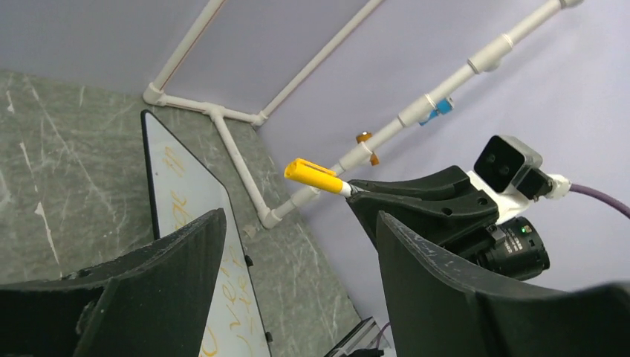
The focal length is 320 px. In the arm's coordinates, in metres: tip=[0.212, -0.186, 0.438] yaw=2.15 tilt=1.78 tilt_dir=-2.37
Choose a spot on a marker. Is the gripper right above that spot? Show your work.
Marker: at (304, 172)
Going straight down, the gripper lands: below the picture
Offset right in the picture ≈ 0.008 m
Offset up in the picture ≈ 0.057 m
Picture right, in the arm's axes = (cos(yaw), sin(yaw)) = (cos(2.15), sin(2.15)) = (-0.547, 0.837)
Picture up, in the arm's axes = (-sin(yaw), cos(yaw)) = (-0.837, -0.547)
Move = offset right * picture right + offset up * picture up = 0.008 * (-0.547, 0.837) + 0.057 * (-0.837, -0.547) = (-0.052, -0.024) m
Goal = tip + move = (0.212, -0.186) + (-0.052, -0.024) = (0.160, -0.210) m
Length of the move = sqrt((-0.052)^2 + (-0.024)^2) = 0.057 m
Lined up (within 0.02 m)? 0.057 >= 0.02, so no
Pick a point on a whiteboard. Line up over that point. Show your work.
Whiteboard: at (186, 191)
Going straight down, the gripper lands: below the picture
Offset right in the picture ≈ -0.005 m
Offset up in the picture ≈ 0.291 m
Picture right, in the arm's axes = (cos(yaw), sin(yaw)) = (cos(2.15), sin(2.15)) = (-0.547, 0.837)
Picture up, in the arm's axes = (-sin(yaw), cos(yaw)) = (-0.837, -0.547)
Move = offset right * picture right + offset up * picture up = -0.005 * (-0.547, 0.837) + 0.291 * (-0.837, -0.547) = (-0.241, -0.163) m
Goal = tip + move = (0.212, -0.186) + (-0.241, -0.163) = (-0.029, -0.349) m
Length of the move = sqrt((-0.241)^2 + (-0.163)^2) = 0.291 m
Already lined up (within 0.02 m)? 0.291 >= 0.02, so no
